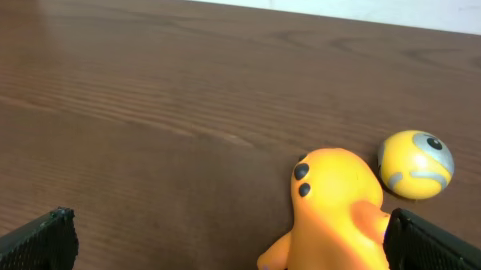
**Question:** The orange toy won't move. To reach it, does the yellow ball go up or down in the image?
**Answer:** down

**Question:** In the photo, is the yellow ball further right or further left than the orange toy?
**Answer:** right

